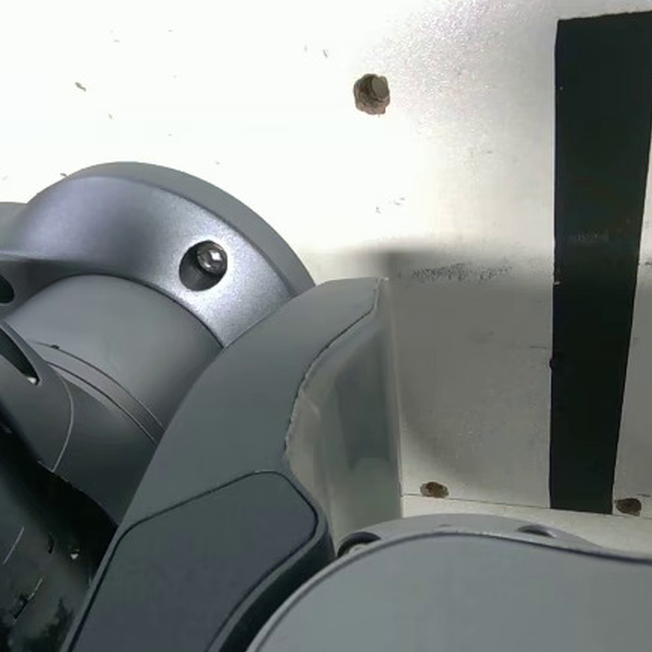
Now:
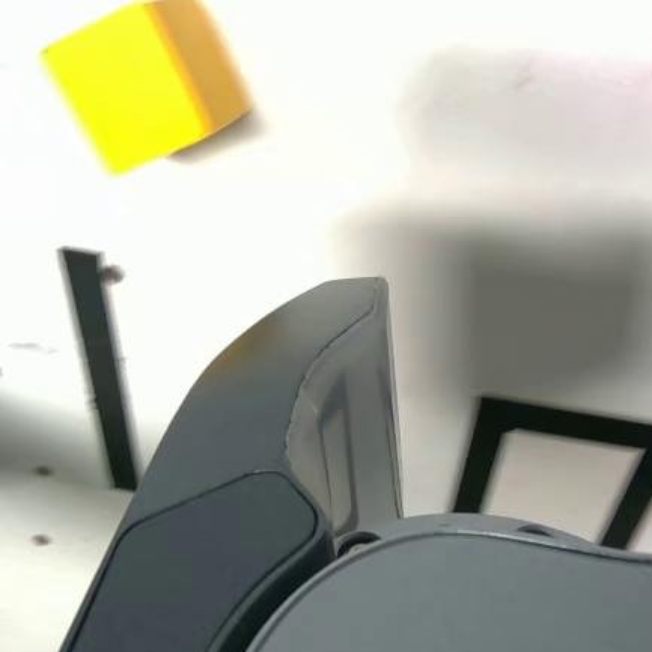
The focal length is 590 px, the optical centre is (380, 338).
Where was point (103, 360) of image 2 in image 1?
[600, 276]
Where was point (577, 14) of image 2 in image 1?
out of view
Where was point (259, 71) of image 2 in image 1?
out of view
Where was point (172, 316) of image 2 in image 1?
out of view
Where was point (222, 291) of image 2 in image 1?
out of view
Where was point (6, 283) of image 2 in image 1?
[425, 146]
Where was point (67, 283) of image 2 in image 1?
[559, 114]
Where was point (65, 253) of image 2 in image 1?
[572, 38]
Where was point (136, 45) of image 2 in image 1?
out of view
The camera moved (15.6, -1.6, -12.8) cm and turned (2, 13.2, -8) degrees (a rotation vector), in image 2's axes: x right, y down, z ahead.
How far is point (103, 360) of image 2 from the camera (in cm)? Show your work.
Match in image 1: (600, 276)
Lens distortion: small
With the camera's turn undone = (600, 276) rotated by (-2, -13.2, 8) degrees = (460, 320)
Parallax in x = 460 − 103 = 357 px
Pixels from centre = 460 − 380 = 80 px
Depth = (focal length × move right − pixels from centre × move ahead) / parallax = (590 × 15.6 − 80 × (-12.8)) / 357 = (9204 − (-1024)) / 357 = 10228 / 357 = 28.6 cm
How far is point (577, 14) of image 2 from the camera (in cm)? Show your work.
Match in image 1: out of view, so can't triangulate
Depth ≈ 18.4 cm
